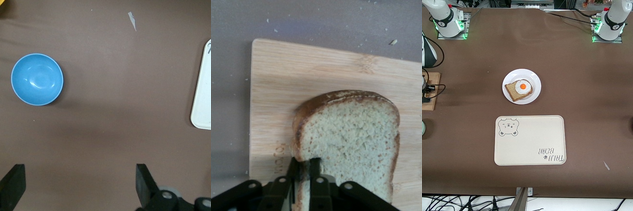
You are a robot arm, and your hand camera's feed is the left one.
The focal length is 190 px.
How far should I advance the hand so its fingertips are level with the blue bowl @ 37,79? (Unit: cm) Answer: 36.9 centimetres
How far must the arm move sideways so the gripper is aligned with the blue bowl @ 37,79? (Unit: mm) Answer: left by 146 millimetres
